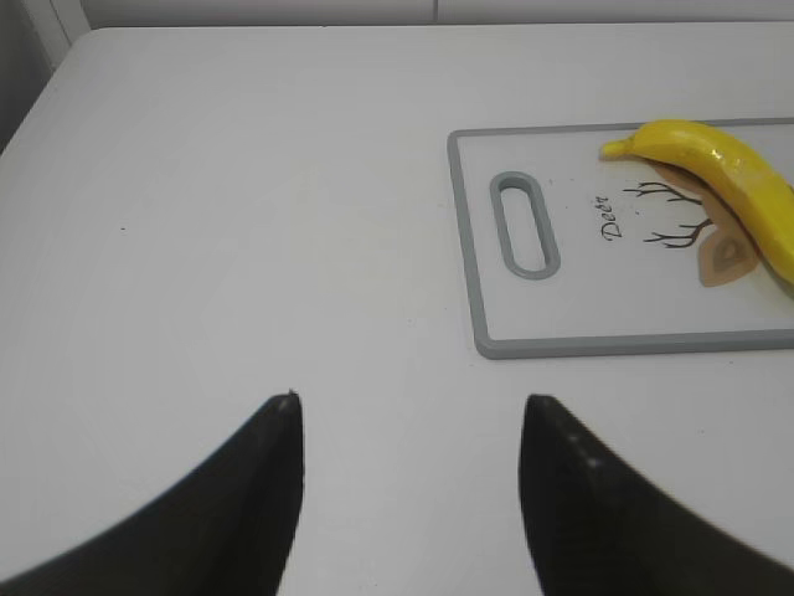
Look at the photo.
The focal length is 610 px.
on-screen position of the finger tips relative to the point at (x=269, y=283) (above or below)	below
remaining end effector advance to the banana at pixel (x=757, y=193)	33.1 centimeters
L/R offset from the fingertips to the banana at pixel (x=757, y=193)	25.0 centimeters right
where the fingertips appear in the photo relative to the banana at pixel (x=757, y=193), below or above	below
